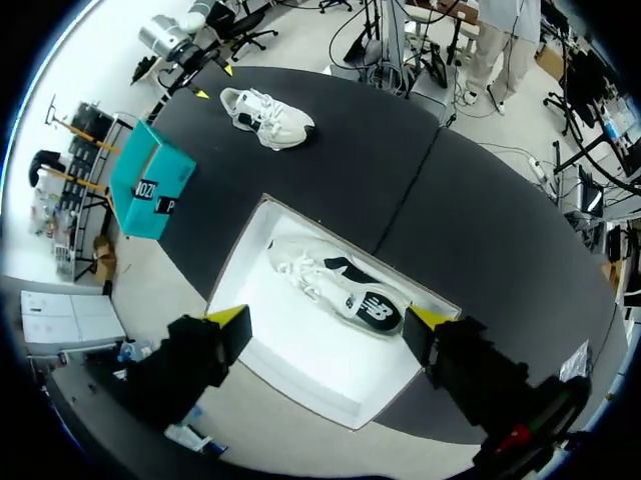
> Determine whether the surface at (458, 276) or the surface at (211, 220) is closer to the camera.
Closer: the surface at (458, 276)
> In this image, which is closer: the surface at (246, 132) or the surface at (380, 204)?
It's the surface at (380, 204).
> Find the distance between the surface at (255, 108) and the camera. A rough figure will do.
That's 40 cm.
